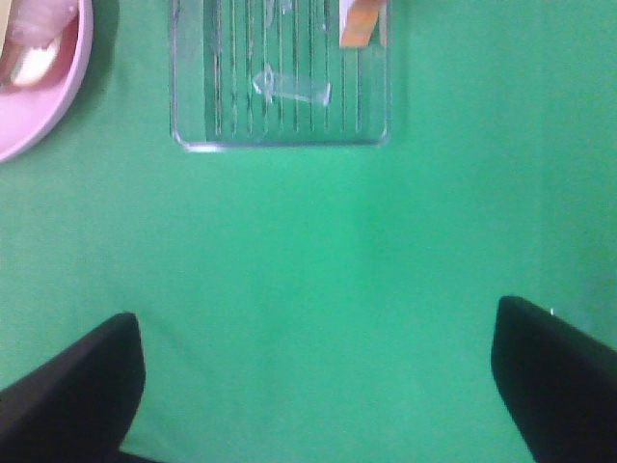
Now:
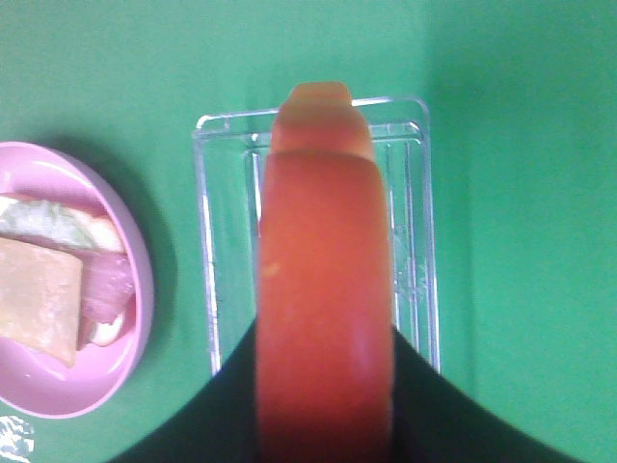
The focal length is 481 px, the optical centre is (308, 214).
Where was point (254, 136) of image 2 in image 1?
out of view
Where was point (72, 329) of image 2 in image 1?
out of view
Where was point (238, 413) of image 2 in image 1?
on the gripper
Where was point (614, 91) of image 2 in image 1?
out of view
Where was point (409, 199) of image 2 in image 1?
out of view
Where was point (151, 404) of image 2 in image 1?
[76, 168]
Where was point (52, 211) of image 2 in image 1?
out of view
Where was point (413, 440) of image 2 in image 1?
on the gripper
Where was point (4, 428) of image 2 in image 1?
out of view
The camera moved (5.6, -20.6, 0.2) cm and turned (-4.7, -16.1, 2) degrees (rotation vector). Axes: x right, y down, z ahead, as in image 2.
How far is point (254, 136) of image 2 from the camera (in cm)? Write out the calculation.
Match in image 1: out of view, so can't triangulate
Estimated depth ≈ 31.9 cm
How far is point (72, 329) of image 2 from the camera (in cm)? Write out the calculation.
Match in image 1: out of view, so can't triangulate
Estimated depth ≈ 35.1 cm
